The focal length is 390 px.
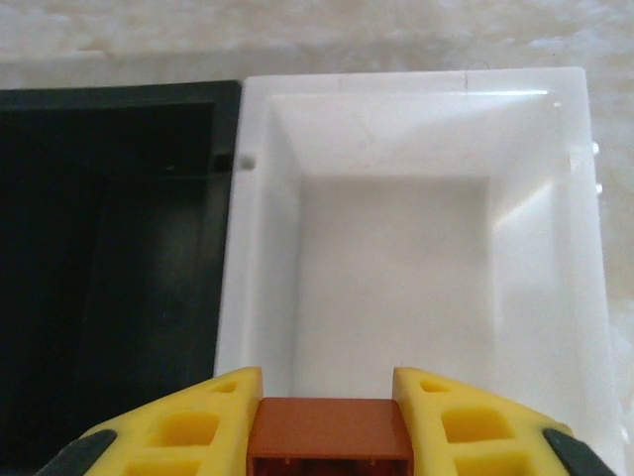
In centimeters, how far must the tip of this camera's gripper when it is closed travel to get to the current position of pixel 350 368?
10.5

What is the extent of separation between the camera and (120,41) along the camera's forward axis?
0.260 meters

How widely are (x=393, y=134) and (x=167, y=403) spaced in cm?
13.3

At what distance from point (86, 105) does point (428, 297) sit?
17.5cm

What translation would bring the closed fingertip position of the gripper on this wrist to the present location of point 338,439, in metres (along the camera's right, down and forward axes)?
(0.003, 0.001, -0.022)

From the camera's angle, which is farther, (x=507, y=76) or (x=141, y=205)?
(x=141, y=205)

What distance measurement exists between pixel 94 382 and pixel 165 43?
0.213 m

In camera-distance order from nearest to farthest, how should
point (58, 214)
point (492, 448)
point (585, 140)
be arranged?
1. point (492, 448)
2. point (585, 140)
3. point (58, 214)

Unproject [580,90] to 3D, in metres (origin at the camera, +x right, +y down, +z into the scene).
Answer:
(0.087, -0.050, 0.128)

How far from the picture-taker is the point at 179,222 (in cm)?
22.2

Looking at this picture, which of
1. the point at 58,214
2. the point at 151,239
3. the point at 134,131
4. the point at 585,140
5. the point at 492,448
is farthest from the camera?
the point at 151,239

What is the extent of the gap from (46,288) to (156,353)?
0.207 ft

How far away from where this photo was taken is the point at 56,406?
0.653 feet

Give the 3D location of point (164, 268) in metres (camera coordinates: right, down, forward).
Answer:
(-0.085, 0.015, 0.218)

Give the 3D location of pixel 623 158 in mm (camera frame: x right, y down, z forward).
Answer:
(157, -43, 198)

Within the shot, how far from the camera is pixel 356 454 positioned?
0.223 feet

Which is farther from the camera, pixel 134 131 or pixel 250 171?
pixel 134 131

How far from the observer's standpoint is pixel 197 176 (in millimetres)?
223

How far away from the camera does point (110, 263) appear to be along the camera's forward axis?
0.732ft

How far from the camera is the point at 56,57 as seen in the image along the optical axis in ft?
0.870

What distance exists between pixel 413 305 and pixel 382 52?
14.9cm

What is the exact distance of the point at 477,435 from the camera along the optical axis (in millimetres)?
71

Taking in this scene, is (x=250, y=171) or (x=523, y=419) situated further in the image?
(x=250, y=171)

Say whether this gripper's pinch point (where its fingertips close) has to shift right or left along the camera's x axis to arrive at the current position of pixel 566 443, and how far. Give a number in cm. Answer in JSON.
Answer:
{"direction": "right", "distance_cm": 3.8}

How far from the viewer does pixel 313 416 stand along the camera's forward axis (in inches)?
3.06

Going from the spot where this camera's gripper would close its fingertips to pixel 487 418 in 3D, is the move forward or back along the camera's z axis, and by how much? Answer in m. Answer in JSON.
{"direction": "back", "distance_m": 0.025}
